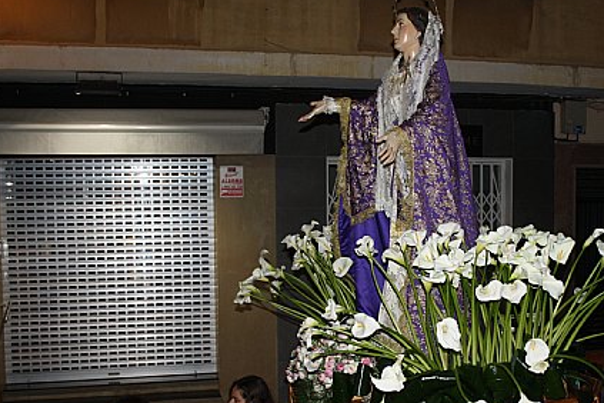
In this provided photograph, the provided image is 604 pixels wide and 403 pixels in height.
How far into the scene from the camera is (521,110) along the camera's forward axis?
35.6 ft

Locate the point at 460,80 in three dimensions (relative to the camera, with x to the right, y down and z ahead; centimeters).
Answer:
(189, -144, 999)

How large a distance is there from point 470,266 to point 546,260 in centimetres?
41

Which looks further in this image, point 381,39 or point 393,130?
point 381,39

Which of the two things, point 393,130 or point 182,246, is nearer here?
point 393,130

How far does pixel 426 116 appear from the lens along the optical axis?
4136mm

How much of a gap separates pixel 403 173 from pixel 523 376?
45.9 inches

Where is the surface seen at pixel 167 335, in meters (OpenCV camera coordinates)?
(-1.64, 1.64, 10.39)

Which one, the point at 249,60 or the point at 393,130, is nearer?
the point at 393,130

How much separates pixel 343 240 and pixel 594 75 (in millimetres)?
7284

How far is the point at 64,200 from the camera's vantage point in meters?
10.2

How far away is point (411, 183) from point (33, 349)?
735cm

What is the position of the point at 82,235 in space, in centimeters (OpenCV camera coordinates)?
(-260, 40, 1015)

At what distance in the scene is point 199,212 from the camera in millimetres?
10401

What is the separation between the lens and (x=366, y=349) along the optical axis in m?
3.63

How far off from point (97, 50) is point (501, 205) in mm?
5316

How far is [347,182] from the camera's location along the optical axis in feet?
14.6

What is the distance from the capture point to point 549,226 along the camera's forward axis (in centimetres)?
1091

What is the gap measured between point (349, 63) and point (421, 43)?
219 inches

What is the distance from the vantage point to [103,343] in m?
10.3

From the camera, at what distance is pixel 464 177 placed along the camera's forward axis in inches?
168
